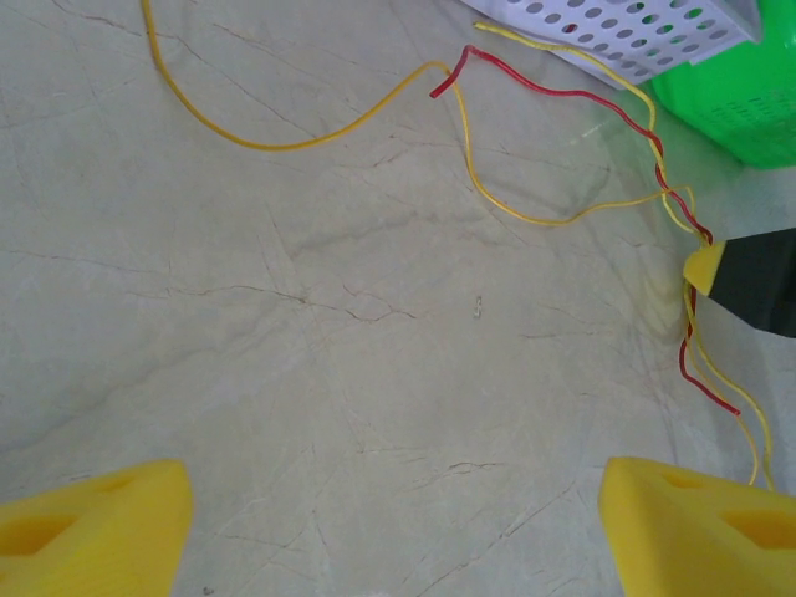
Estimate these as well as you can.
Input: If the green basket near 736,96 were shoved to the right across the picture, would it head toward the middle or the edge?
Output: the edge
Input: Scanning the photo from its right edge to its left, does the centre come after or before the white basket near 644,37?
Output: after
